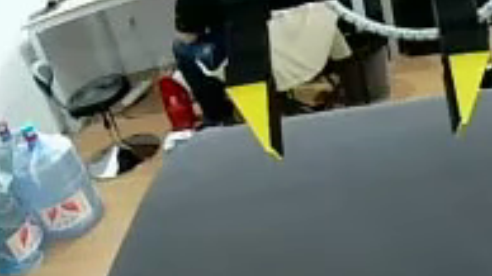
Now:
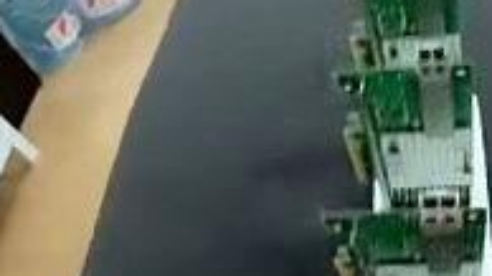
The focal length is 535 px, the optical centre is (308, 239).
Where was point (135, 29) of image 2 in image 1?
[94, 246]
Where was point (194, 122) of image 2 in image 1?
out of view
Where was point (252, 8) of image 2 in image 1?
out of view
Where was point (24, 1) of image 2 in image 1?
out of view
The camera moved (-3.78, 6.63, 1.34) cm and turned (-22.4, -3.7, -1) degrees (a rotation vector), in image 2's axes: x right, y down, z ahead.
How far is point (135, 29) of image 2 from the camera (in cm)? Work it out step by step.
Same point in image 1: (94, 246)
Lens distortion: too large to triangulate
Estimated depth ≈ 188.0 cm
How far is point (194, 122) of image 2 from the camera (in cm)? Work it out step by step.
Same point in image 1: out of view, so can't triangulate
Estimated depth ≈ 46.3 cm
